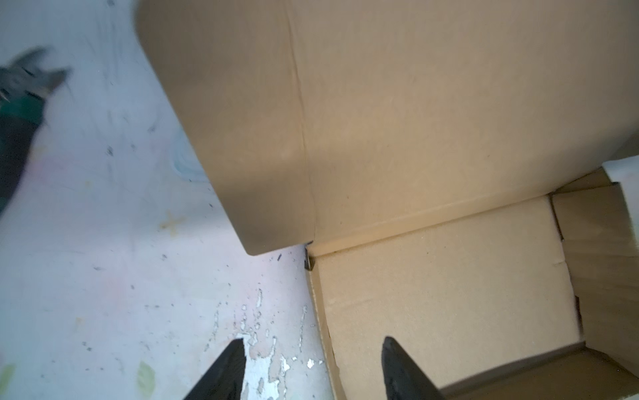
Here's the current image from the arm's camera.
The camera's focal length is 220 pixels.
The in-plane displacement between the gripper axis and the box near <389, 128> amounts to 31 millimetres right and 76 millimetres up.
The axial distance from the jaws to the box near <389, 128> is 32 millimetres.
